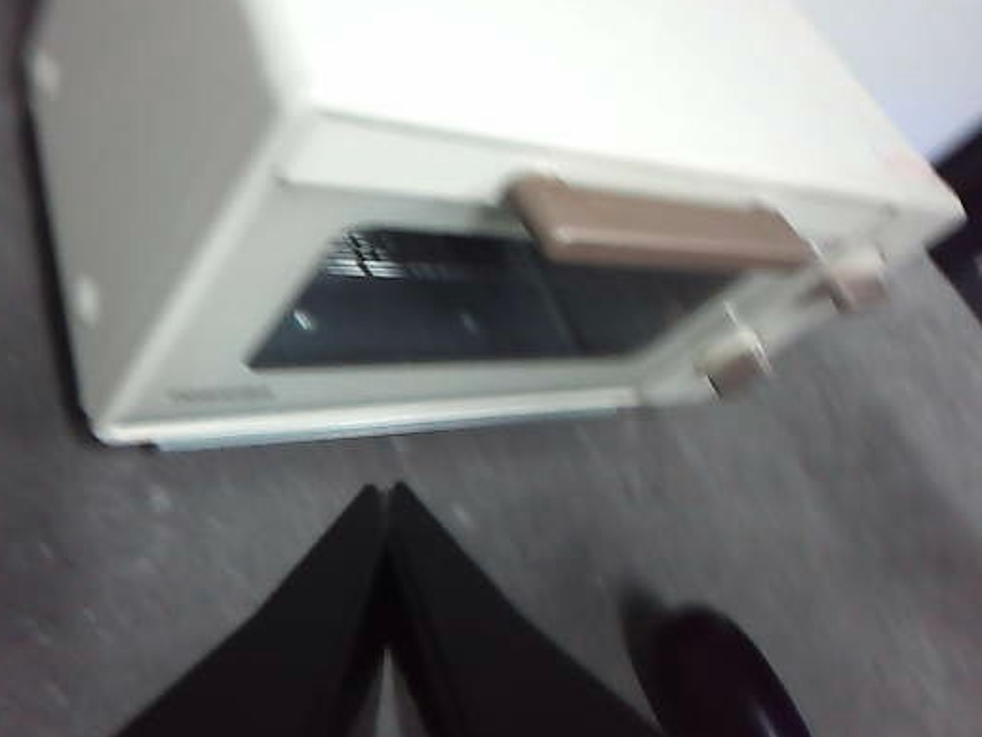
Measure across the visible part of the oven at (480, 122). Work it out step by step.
True size ≈ 39.9 cm
Endpoints: (39, 153), (868, 96)
Size in pixels = √((868 - 39)² + (153 - 96)²) = 831 px
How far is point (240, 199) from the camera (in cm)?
23.3
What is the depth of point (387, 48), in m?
0.237
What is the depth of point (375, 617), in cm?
10.3
